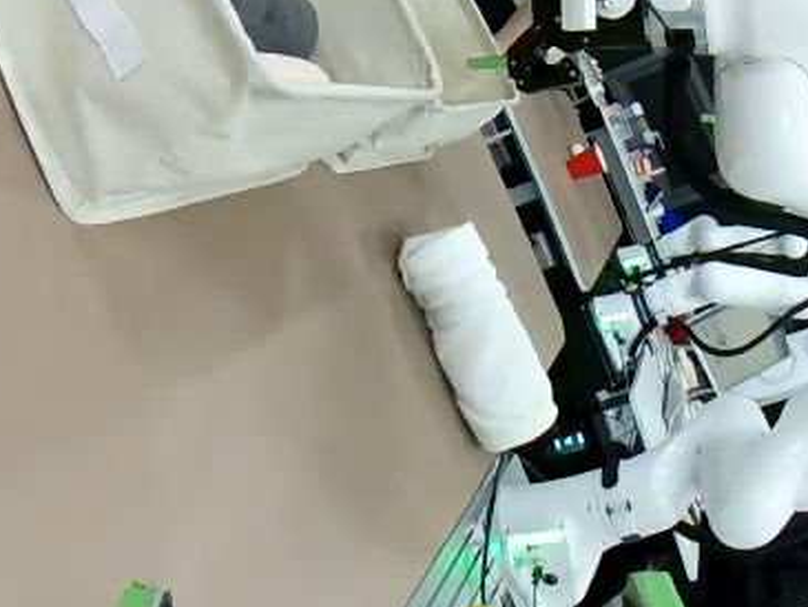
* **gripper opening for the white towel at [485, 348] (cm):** 8.1
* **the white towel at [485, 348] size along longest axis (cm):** 20.9
